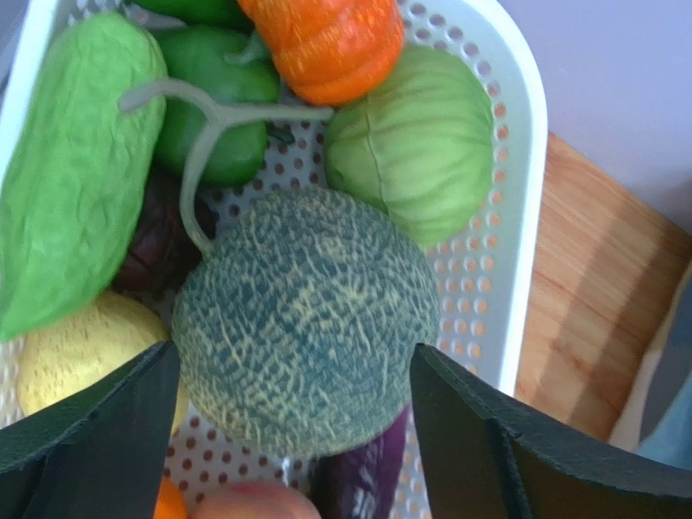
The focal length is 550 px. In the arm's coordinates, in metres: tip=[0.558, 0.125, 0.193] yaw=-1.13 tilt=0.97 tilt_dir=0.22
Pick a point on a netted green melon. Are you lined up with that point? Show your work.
Netted green melon: pixel (301, 315)
Spot straight below the gripper: (248, 348)
Offset right in the image ≈ 0.018 m
Offset up in the image ≈ 0.012 m
Image right, in the arm's axes = (cos(yaw), sin(yaw)) = (cos(-1.13), sin(-1.13)) = (0.427, -0.904)
Image up, in the arm's axes = (-sin(yaw), cos(yaw)) = (0.904, 0.427)
Move = offset right × image right + offset up × image up = 0.018 × (0.427, -0.904) + 0.012 × (0.904, 0.427) = (0.019, -0.011) m
New position = tip + move = (0.558, 0.125) + (0.019, -0.011) = (0.577, 0.114) m
Length of the move = √(0.019² + (-0.011)²) = 0.022 m
Lined up (within 0.02 m)? 0.022 ≥ 0.02, so no
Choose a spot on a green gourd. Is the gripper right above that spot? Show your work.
Green gourd: pixel (71, 168)
Spot straight below the gripper: (248, 348)
Offset right in the image ≈ -0.064 m
Offset up in the image ≈ 0.062 m
Image right, in the arm's axes = (cos(yaw), sin(yaw)) = (cos(-1.13), sin(-1.13)) = (0.427, -0.904)
Image up, in the arm's axes = (-sin(yaw), cos(yaw)) = (0.904, 0.427)
Move = offset right × image right + offset up × image up = -0.064 × (0.427, -0.904) + 0.062 × (0.904, 0.427) = (0.029, 0.084) m
New position = tip + move = (0.558, 0.125) + (0.029, 0.084) = (0.587, 0.209) m
Length of the move = √(0.029² + 0.084²) = 0.089 m
Lined up (within 0.02 m)? 0.089 ≥ 0.02, so no
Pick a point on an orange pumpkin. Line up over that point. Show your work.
Orange pumpkin: pixel (319, 27)
Spot straight below the gripper: (248, 348)
Offset right in the image ≈ 0.021 m
Offset up in the image ≈ 0.118 m
Image right, in the arm's axes = (cos(yaw), sin(yaw)) = (cos(-1.13), sin(-1.13)) = (0.427, -0.904)
Image up, in the arm's axes = (-sin(yaw), cos(yaw)) = (0.904, 0.427)
Move = offset right × image right + offset up × image up = 0.021 × (0.427, -0.904) + 0.118 × (0.904, 0.427) = (0.116, 0.031) m
New position = tip + move = (0.558, 0.125) + (0.116, 0.031) = (0.674, 0.156) m
Length of the move = √(0.116² + 0.031²) = 0.120 m
Already lined up (within 0.02 m)? 0.120 ≥ 0.02, so no
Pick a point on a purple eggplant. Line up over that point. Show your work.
Purple eggplant: pixel (365, 486)
Spot straight below the gripper: (248, 348)
Offset right in the image ≈ 0.081 m
Offset up in the image ≈ -0.077 m
Image right, in the arm's axes = (cos(yaw), sin(yaw)) = (cos(-1.13), sin(-1.13)) = (0.427, -0.904)
Image up, in the arm's axes = (-sin(yaw), cos(yaw)) = (0.904, 0.427)
Move = offset right × image right + offset up × image up = 0.081 × (0.427, -0.904) + (-0.077) × (0.904, 0.427) = (-0.035, -0.106) m
New position = tip + move = (0.558, 0.125) + (-0.035, -0.106) = (0.523, 0.019) m
Length of the move = √((-0.035)² + (-0.106)²) = 0.112 m
Already lined up (within 0.02 m)? 0.112 ≥ 0.02, so no
